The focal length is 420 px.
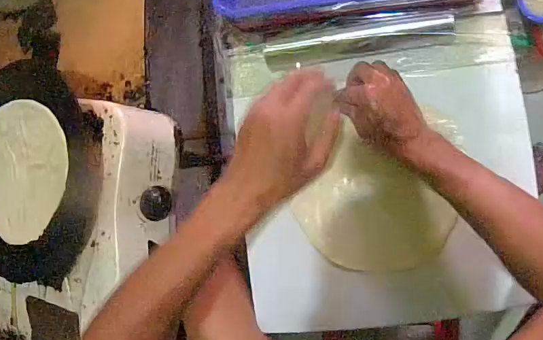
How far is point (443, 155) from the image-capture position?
0.42 metres

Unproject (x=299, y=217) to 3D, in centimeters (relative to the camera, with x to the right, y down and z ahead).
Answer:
(3.6, 6.2, 55.0)

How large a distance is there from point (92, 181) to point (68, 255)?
0.12 metres

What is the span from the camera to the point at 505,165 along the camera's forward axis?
474 mm

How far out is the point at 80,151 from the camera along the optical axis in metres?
0.56

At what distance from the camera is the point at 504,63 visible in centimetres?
47.8

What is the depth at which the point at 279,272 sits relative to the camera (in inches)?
21.72

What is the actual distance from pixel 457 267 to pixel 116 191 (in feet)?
1.51

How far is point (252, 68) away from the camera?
0.56 metres

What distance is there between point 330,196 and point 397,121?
0.469 ft

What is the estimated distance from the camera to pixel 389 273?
513mm

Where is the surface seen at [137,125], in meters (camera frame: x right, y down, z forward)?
(-0.187, -0.058, 0.561)

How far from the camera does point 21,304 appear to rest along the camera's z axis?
1.939 ft

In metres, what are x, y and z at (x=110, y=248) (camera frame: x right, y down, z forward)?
(-0.223, 0.111, 0.544)

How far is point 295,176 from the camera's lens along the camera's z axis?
0.38 m
